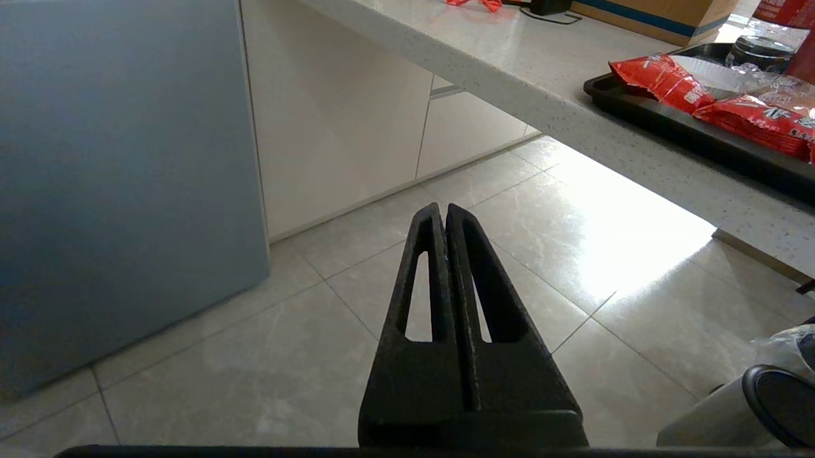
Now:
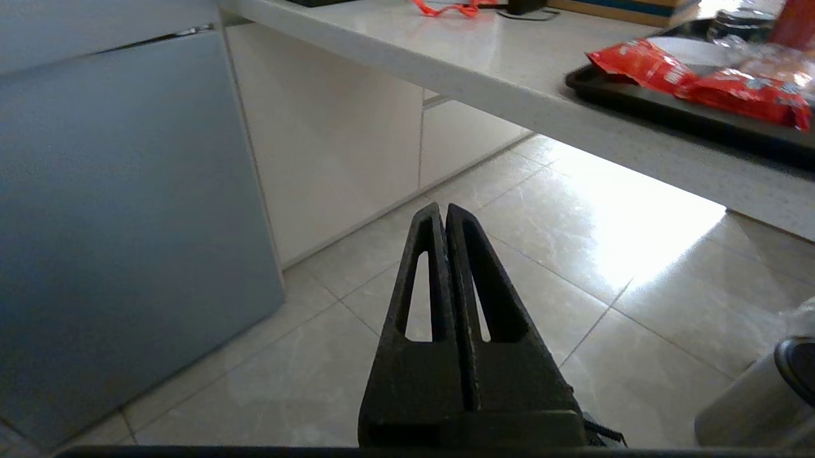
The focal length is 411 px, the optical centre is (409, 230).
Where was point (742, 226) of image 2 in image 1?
[725, 252]
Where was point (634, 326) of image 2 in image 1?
[611, 338]
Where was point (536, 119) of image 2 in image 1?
[550, 123]
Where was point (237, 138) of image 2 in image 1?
[239, 104]
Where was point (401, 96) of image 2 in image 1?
[409, 83]
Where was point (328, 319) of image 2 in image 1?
[311, 298]
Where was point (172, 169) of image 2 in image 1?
[169, 128]
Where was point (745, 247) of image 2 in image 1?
[726, 273]
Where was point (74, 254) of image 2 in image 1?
[59, 202]
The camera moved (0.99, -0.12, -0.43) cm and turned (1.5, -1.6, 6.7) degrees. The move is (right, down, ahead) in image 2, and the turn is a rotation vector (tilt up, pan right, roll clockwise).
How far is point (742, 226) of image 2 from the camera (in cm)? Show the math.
In image 1: (725, 252)
Lens distortion: small
With the camera's turn undone = (725, 252) rotated by (-1.5, 1.6, -6.7) degrees = (745, 225)
Disparity in x = 745 - 742 = 3 px, too small to triangulate
Estimated depth ≈ 160.3 cm
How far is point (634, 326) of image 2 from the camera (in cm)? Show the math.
In image 1: (611, 338)
Lens distortion: small
With the camera's turn undone = (611, 338) rotated by (-1.5, 1.6, -6.7) degrees = (639, 326)
Disparity in x = 639 - 634 = 5 px, too small to triangulate
Estimated depth ≈ 119.9 cm
